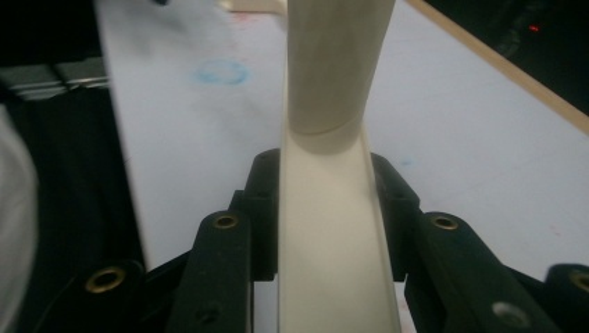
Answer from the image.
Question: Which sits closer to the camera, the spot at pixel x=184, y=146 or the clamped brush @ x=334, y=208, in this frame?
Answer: The clamped brush @ x=334, y=208.

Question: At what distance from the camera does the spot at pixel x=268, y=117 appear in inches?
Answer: Roughly 11.4 inches.

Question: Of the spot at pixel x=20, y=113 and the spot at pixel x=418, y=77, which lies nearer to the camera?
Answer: The spot at pixel x=20, y=113.

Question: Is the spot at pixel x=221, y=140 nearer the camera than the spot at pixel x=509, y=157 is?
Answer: Yes.

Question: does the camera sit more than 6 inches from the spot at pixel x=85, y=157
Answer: Yes.

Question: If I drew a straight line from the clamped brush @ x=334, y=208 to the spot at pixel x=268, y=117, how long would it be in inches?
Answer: Roughly 8.5 inches.

